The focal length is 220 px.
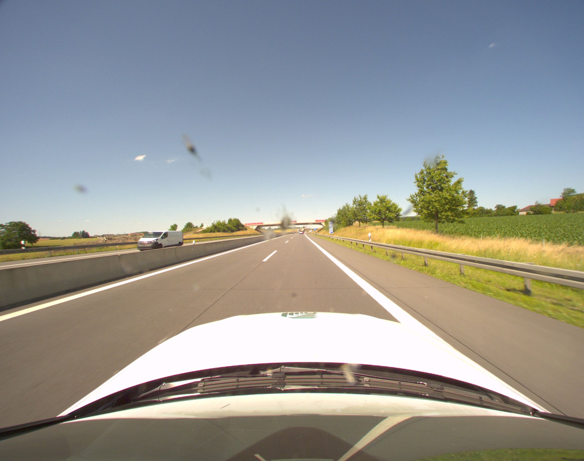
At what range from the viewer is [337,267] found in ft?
28.8

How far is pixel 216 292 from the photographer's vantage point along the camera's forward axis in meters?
5.59

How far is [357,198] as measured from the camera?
160ft

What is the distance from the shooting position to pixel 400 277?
6.84m

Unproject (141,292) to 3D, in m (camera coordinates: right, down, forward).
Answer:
(-3.97, 1.61, 5.60)

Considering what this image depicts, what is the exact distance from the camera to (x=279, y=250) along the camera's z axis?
17.4 m

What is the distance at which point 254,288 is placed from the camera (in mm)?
5780

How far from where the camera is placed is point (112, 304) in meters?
4.69

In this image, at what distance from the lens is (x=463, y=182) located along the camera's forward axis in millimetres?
20817

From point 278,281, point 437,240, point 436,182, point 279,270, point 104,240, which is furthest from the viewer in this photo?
point 104,240

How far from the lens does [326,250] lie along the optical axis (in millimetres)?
16109

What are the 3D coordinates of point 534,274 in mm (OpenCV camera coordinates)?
(4922, 931, 4520)

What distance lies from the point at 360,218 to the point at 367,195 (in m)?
5.47

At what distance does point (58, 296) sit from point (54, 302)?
18.8 inches

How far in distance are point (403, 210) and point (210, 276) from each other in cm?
3277

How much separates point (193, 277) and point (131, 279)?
6.48 feet

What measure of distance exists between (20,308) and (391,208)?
36006 mm

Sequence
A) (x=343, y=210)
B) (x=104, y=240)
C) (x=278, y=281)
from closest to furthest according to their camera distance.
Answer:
(x=278, y=281), (x=104, y=240), (x=343, y=210)

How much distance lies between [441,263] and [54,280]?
14531 millimetres

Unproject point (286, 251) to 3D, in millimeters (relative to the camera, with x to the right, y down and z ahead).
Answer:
(-755, 1637, 16538)

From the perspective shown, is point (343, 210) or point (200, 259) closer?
point (200, 259)

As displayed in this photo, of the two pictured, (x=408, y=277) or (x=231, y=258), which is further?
(x=231, y=258)

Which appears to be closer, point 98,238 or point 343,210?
point 98,238
